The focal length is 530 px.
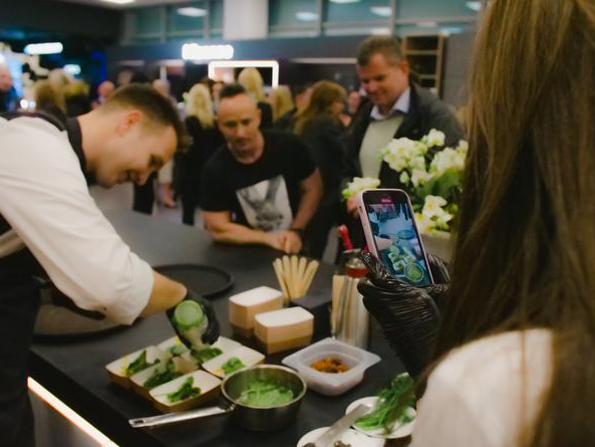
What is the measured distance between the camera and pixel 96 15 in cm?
1305

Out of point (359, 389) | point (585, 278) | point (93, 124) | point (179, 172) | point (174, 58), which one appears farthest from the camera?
point (174, 58)

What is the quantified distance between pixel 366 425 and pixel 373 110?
2.34 m

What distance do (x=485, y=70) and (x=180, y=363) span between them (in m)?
1.02

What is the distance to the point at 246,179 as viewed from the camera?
2.84 m

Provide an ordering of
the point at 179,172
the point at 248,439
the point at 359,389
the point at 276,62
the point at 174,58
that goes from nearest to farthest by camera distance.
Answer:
the point at 248,439, the point at 359,389, the point at 179,172, the point at 276,62, the point at 174,58

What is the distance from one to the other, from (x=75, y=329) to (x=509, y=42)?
1394mm

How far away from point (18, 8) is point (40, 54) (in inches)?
120

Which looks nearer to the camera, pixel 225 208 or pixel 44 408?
pixel 44 408

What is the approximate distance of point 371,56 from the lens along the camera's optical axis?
2.87 meters

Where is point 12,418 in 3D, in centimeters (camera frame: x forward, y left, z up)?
(131, 69, -47)

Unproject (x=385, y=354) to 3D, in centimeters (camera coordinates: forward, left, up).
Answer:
(146, -24, -36)

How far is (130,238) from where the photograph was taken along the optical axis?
253 cm

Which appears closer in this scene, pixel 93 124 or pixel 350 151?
pixel 93 124

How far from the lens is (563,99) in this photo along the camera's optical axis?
0.54m

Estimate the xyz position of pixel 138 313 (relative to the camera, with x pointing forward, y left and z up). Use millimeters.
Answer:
(1330, 393, -224)

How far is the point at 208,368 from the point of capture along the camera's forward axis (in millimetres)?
1302

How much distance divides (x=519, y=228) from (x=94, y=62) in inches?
626

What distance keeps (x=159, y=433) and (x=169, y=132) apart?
1048 mm

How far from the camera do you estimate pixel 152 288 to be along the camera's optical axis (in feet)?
4.46

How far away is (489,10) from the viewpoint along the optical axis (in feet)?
2.11

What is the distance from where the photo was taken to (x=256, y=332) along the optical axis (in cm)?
149

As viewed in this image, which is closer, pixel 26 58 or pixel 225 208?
pixel 225 208
